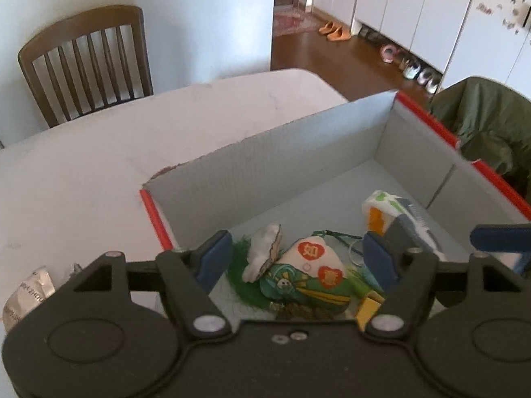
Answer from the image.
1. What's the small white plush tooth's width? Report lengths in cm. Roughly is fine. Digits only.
3
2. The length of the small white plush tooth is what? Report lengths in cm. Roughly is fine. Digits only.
5
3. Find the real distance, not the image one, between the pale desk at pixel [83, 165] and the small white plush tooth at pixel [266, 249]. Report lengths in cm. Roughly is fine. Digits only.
29
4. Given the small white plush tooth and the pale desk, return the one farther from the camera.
pale desk
